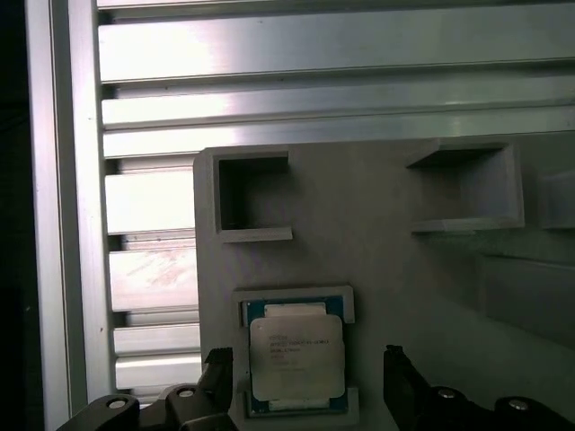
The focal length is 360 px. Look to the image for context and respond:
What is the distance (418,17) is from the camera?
0.622ft

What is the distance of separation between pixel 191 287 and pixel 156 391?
5.7 centimetres

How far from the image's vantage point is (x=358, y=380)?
179 mm

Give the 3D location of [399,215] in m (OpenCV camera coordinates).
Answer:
(0.058, -0.002, 0.181)

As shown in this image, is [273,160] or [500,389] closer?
[273,160]

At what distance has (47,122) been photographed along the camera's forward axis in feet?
0.60

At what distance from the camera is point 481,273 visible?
0.18 m

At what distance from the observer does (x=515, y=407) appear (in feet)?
0.31

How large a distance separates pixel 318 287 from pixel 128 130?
127mm

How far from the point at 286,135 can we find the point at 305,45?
0.162ft

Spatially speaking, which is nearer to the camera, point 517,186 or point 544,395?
point 517,186

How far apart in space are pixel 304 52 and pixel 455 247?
0.13 meters

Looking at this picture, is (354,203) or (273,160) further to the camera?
(354,203)

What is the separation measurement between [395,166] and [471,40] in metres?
0.08

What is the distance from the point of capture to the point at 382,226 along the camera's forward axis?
18.0 cm

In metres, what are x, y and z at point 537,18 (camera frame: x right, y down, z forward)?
(0.136, -0.109, 0.191)

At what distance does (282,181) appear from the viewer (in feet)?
0.59

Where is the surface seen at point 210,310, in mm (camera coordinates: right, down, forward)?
(-37, 45, 178)

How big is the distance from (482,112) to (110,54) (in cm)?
20.0

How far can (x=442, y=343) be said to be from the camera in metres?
0.18

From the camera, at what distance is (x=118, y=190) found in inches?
7.30
